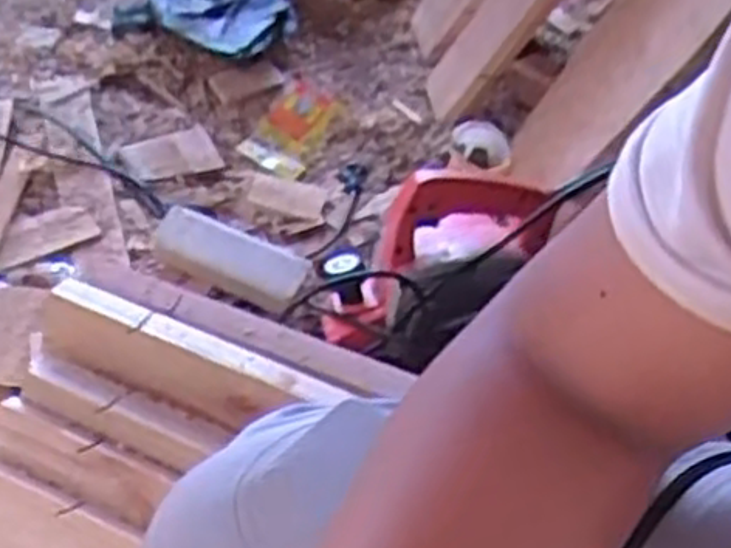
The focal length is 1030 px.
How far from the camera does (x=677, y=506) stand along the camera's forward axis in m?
0.489

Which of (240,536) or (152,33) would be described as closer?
(240,536)

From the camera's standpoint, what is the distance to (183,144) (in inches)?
47.07

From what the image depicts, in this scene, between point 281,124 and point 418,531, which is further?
point 281,124

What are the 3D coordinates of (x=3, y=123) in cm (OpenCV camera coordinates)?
(-41.6, -17.6, 115.9)

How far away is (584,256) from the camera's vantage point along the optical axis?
437 millimetres

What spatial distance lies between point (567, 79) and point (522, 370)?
0.787 metres

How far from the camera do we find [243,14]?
4.334 feet

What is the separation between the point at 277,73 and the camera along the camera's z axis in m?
1.289

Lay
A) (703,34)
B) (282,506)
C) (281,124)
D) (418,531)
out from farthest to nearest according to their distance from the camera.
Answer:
(281,124) → (703,34) → (282,506) → (418,531)

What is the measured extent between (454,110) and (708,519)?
84.9 centimetres

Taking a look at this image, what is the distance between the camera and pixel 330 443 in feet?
1.700

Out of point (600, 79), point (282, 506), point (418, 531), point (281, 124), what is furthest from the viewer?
point (281, 124)

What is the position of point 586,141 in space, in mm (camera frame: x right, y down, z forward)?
(213, -129, 1081)

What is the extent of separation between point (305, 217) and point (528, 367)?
29.10 inches

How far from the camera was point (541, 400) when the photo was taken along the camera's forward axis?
0.429 meters

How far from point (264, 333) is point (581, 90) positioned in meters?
0.466

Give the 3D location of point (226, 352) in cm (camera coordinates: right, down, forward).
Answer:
(-10.8, 6.1, 80.3)

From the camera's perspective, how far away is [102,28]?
52.79 inches

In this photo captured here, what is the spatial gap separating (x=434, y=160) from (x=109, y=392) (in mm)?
580

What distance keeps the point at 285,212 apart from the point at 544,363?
2.457ft

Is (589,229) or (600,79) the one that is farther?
(600,79)

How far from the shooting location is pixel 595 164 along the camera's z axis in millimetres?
1031
